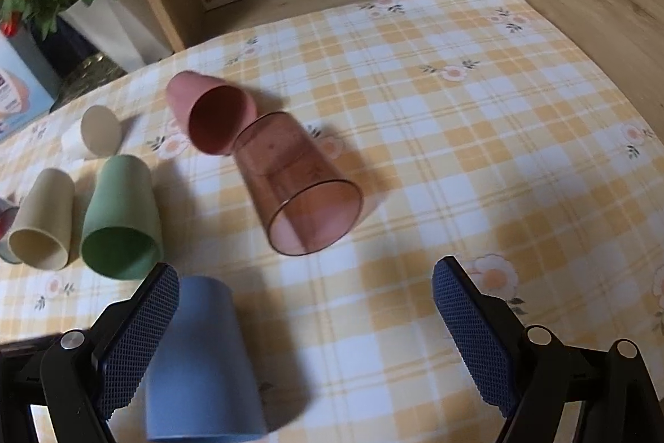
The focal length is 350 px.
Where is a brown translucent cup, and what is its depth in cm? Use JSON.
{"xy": [306, 206], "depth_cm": 26.9}
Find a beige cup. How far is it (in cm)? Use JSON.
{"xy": [43, 224], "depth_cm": 27.0}
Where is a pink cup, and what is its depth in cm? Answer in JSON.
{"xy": [212, 109], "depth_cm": 36.0}
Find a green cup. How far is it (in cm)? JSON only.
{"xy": [121, 244], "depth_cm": 28.8}
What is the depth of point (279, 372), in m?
0.206
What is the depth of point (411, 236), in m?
0.244
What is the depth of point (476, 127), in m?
0.291
